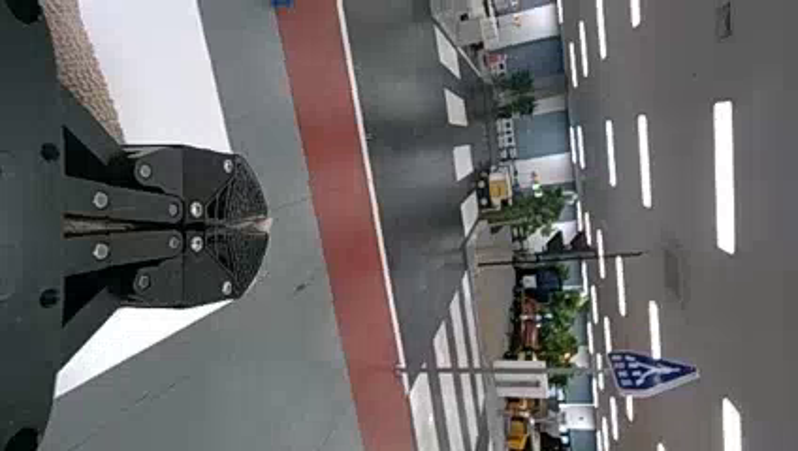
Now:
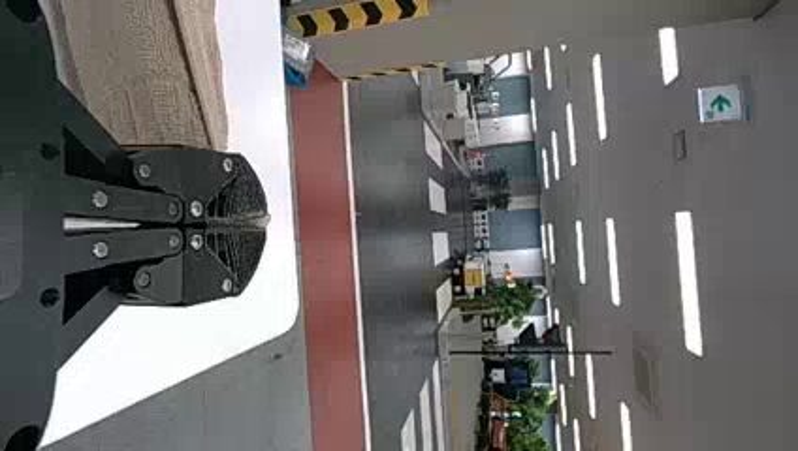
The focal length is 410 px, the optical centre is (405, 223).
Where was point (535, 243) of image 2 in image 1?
[564, 147]
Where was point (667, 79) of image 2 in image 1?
out of view
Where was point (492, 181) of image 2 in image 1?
[514, 85]
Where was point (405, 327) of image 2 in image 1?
[430, 245]
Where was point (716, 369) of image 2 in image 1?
[746, 265]
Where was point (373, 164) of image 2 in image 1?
[381, 82]
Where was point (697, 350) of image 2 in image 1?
[728, 248]
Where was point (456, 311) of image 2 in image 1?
[483, 223]
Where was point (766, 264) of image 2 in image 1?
out of view
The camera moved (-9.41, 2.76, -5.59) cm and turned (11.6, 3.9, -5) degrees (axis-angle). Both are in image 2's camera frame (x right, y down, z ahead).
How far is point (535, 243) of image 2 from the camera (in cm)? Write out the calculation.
Match in image 1: (564, 147)
Lens distortion: small
Without the rotation = (564, 147) rotated by (-11.6, -3.9, 5) degrees = (533, 244)
Parallax in x = 533 − 535 = -2 px, too small to triangulate
Estimated depth ≈ 1132.8 cm
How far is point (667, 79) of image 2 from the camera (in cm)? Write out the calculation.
Match in image 1: out of view, so can't triangulate
Estimated depth ≈ 370.4 cm
